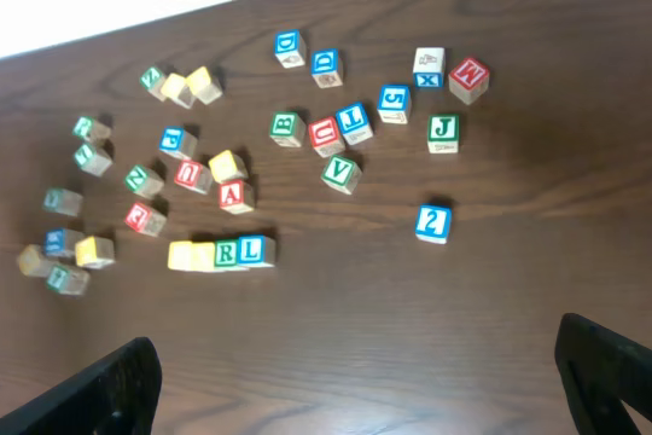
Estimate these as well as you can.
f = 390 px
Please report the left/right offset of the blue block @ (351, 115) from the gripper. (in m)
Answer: right: 0.006m
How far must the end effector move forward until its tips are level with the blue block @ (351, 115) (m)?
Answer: 0.364m
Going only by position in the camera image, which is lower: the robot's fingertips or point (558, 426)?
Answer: point (558, 426)
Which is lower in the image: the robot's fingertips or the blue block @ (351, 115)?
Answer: the robot's fingertips
